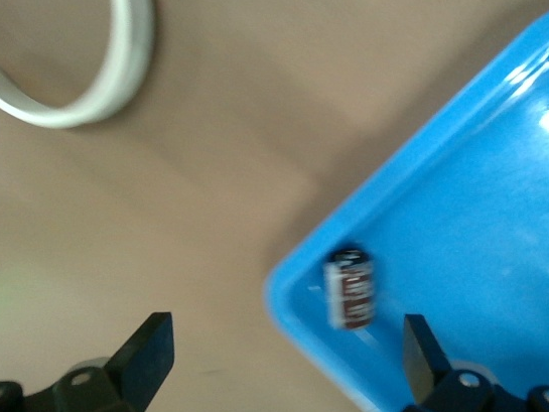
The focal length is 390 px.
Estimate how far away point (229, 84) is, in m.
0.257
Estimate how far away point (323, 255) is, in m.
0.252
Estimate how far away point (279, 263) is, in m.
0.290
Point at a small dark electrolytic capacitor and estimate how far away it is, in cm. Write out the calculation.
Pixel: (353, 288)
Edge pixels: (346, 249), (352, 330)
Size in pixels = √((352 − 346)² + (330 − 249)²) = 81 px
Real size ≈ 5.4 cm
Distance = focal length × real size ÷ size in pixels = 390 × 5.4 ÷ 81 = 26.0 cm
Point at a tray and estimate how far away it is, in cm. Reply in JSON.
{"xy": [511, 244], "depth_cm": 23.9}
